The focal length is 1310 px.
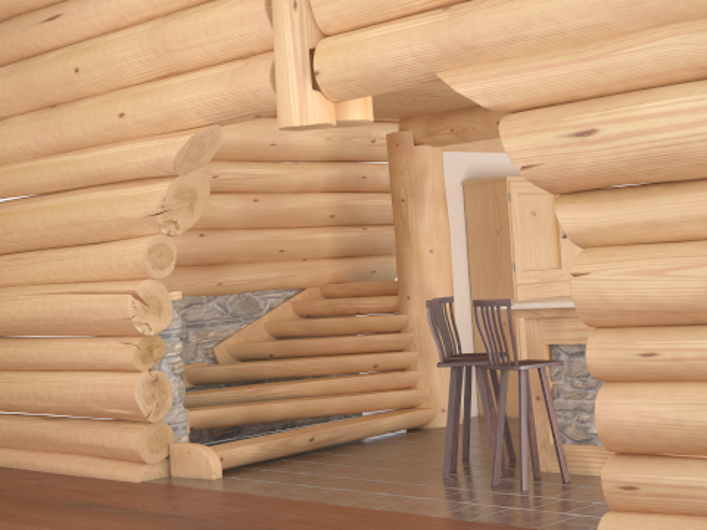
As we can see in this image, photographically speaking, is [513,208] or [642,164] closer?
[642,164]

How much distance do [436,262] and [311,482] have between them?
11.5ft

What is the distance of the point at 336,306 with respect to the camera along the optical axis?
13.2 metres

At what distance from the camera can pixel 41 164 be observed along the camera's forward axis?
11450mm

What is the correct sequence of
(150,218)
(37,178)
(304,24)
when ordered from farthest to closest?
(37,178) → (150,218) → (304,24)

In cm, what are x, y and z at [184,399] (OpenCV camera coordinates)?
(-151, 121, 1172)

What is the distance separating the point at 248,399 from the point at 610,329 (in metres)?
5.32

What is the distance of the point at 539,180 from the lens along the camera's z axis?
751cm

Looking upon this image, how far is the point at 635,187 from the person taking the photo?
7.27m

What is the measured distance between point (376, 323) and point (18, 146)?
150 inches

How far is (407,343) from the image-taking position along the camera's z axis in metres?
12.8

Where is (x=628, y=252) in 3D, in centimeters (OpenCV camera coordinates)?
(150, -7, 716)

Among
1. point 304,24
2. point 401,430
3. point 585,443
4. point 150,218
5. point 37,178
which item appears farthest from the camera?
point 401,430

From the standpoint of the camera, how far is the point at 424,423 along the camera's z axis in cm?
1263

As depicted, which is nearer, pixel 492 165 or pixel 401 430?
pixel 401 430

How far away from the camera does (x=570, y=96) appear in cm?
746

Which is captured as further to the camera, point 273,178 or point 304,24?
point 273,178

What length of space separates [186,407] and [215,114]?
3197mm

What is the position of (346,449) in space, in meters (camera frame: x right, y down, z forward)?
(-0.06, 1.64, 11.56)

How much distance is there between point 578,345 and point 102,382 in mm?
3959

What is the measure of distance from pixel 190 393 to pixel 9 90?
3.17 m

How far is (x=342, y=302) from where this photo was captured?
13.2m

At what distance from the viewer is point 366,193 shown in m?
14.2
